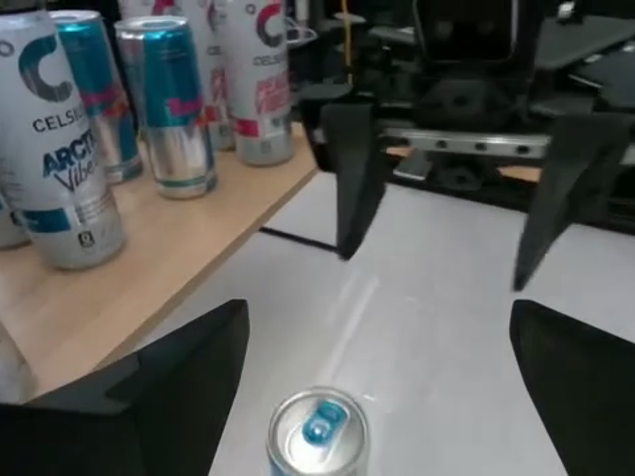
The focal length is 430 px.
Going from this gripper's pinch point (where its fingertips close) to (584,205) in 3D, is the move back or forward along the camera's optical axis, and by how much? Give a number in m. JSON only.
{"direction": "forward", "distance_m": 0.068}

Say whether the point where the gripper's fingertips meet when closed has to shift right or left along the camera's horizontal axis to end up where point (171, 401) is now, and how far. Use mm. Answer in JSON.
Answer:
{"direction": "left", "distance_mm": 38}

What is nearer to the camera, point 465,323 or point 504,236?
point 465,323

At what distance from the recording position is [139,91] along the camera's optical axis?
0.32 metres

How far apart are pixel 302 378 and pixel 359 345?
0.219 feet

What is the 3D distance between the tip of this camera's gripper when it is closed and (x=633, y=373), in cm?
5.6

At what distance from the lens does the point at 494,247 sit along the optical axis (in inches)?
21.74

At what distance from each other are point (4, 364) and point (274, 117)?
0.28 metres

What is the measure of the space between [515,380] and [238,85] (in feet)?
1.20

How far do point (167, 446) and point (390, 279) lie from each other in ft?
1.48

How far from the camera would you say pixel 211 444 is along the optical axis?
0.09 m

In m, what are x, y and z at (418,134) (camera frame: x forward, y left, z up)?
(0.221, -0.053, 0.054)

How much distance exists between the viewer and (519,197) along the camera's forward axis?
2.043 feet

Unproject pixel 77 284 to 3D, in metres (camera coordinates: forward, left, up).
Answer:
(0.283, 0.155, -0.031)

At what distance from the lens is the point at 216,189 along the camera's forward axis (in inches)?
15.04

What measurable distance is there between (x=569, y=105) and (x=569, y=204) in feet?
2.51

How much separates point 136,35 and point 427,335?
36.4 centimetres

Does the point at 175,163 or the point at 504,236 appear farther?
the point at 504,236

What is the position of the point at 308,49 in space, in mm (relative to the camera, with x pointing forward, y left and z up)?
(2201, 41, 966)

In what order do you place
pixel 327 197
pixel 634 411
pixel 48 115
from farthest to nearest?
1. pixel 327 197
2. pixel 48 115
3. pixel 634 411

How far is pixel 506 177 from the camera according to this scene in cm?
66.5

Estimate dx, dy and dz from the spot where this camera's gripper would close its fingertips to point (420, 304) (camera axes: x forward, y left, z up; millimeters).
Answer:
(361, -99, -54)

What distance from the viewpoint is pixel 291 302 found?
1.569 ft

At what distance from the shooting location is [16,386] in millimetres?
199

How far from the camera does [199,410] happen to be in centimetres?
7.9

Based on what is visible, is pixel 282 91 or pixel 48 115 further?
pixel 282 91

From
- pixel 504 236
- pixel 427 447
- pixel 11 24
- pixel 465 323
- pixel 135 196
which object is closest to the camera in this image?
pixel 11 24
